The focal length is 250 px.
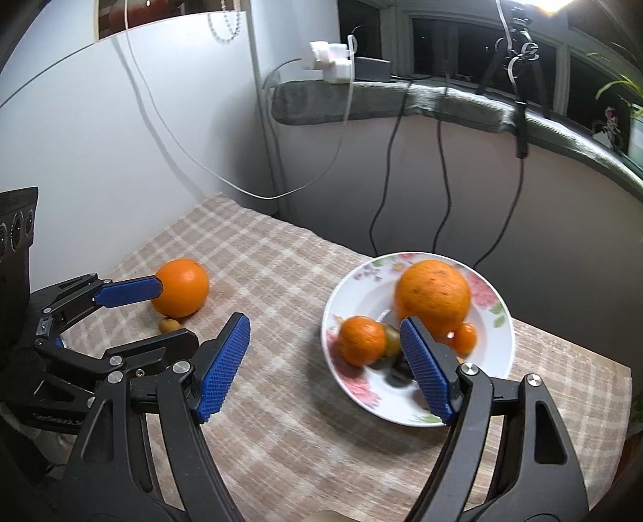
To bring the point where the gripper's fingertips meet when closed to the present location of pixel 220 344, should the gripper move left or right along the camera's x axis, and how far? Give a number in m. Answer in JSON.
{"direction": "left", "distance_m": 0.041}

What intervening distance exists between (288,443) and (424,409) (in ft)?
0.357

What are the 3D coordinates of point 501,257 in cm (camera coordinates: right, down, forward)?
(27.6, 0.6, 31.1)

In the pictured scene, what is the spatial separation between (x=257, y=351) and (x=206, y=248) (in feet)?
0.643

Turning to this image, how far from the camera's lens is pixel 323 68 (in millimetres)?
309

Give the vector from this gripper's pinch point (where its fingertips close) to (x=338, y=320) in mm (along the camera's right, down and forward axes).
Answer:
(12, 21, 82)

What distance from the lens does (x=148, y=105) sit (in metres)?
0.277

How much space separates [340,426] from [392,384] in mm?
55

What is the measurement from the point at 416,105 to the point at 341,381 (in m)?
0.321

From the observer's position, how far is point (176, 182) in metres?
0.389

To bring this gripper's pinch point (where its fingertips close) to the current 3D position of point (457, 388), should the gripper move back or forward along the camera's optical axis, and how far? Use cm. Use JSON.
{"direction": "back", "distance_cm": 6.6}

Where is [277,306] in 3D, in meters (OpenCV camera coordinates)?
(-0.050, 0.057, 0.259)

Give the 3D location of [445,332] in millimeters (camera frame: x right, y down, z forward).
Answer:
(102, 65, 181)

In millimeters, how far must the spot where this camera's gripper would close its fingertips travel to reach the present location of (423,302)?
93

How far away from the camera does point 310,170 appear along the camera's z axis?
18.96 inches

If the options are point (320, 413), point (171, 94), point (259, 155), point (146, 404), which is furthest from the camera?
point (259, 155)

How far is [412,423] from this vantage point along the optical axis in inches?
5.12

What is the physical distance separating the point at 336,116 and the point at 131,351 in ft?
1.312

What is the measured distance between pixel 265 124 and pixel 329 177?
198mm

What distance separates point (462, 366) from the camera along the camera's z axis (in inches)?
2.74

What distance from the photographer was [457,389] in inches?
2.50

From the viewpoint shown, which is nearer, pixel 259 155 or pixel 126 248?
pixel 126 248

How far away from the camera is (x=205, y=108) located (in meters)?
0.365

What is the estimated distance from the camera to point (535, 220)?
244mm

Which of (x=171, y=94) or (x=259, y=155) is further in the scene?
(x=259, y=155)

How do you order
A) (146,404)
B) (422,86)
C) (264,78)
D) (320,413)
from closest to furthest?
(146,404), (320,413), (422,86), (264,78)

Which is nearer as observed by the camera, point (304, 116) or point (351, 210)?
point (304, 116)
